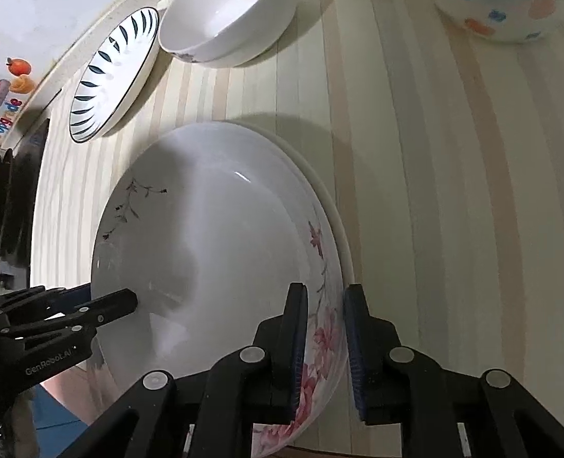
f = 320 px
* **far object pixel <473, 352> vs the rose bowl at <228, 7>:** The rose bowl at <228, 7>.
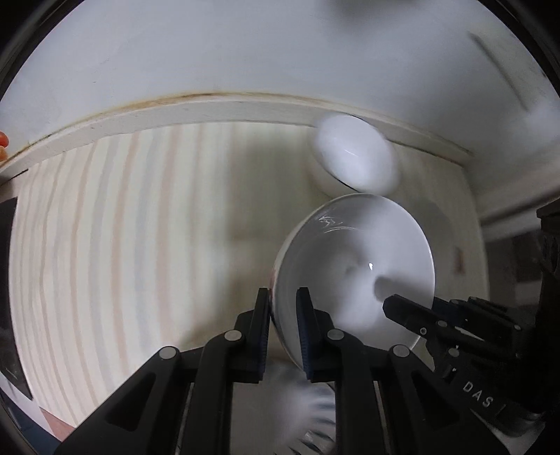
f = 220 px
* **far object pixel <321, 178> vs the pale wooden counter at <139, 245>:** Pixel <321, 178>.
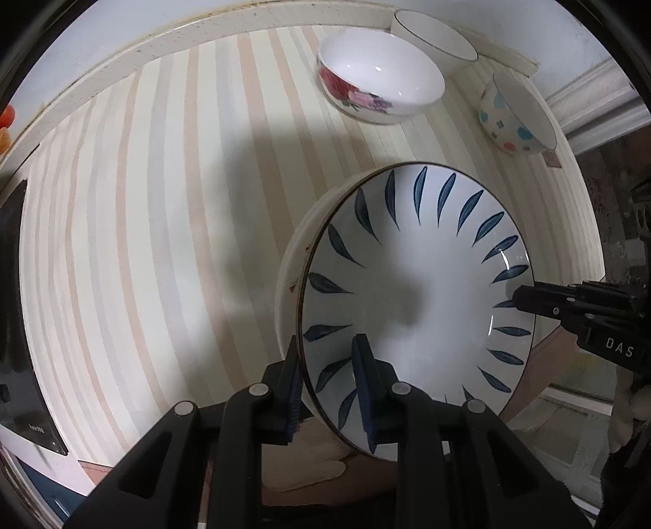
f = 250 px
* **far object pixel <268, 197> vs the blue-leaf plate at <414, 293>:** Pixel <268, 197>.
